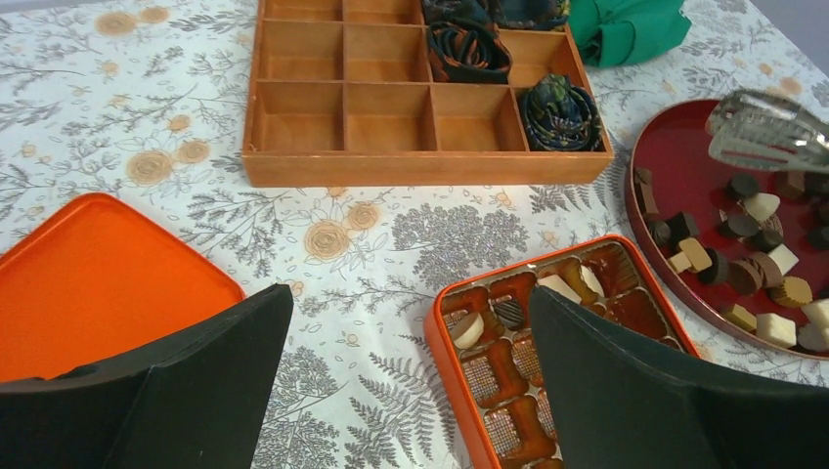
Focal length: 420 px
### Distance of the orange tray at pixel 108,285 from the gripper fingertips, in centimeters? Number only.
31.1

